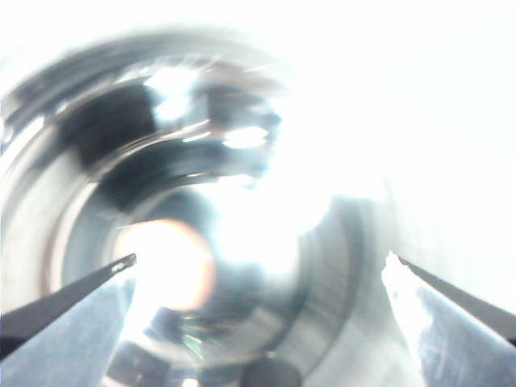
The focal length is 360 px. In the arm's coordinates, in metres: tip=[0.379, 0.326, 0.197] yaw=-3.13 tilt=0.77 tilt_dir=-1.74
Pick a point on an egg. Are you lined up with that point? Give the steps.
Egg: at (165, 264)
Where the gripper would land if lowered straight down: (225, 302)
Offset right in the image ≈ -0.047 m
Offset up in the image ≈ 0.026 m
Image right, in the arm's axes = (cos(yaw), sin(yaw)) = (cos(-3.13), sin(-3.13)) = (-1.000, -0.012)
Image up, in the arm's axes = (-sin(yaw), cos(yaw)) = (0.012, -1.000)
Move = offset right * image right + offset up * image up = -0.047 * (-1.000, -0.012) + 0.026 * (0.012, -1.000) = (0.047, -0.025) m
Goal = tip + move = (0.379, 0.326) + (0.047, -0.025) = (0.426, 0.301) m
Distance to move = sqrt(0.047^2 + (-0.025)^2) = 0.053 m
Lined up (within 0.02 m)? 0.053 >= 0.02, so no
